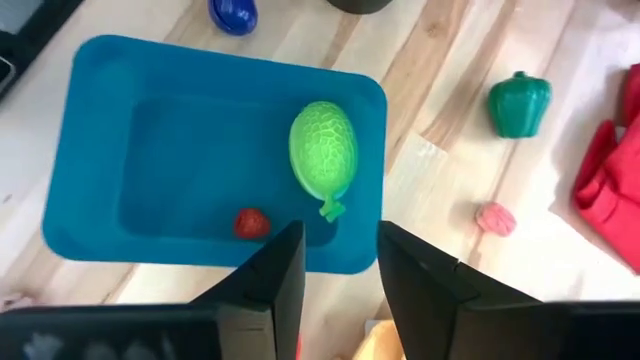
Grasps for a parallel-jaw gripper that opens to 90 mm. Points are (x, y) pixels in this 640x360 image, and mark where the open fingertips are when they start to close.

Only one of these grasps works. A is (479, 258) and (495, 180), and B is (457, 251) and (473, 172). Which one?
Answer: A

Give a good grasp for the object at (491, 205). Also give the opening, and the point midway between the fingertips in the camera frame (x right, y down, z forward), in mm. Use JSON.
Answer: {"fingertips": [[478, 240], [500, 200]], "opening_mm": 43, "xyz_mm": [151, 36, 285]}

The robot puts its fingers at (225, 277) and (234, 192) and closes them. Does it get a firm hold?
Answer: Yes

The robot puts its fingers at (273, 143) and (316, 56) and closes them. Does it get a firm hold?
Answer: Yes

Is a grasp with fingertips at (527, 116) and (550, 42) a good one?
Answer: No

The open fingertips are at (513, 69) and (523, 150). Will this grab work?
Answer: Yes

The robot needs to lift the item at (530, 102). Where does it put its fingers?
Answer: [[499, 149], [520, 69]]

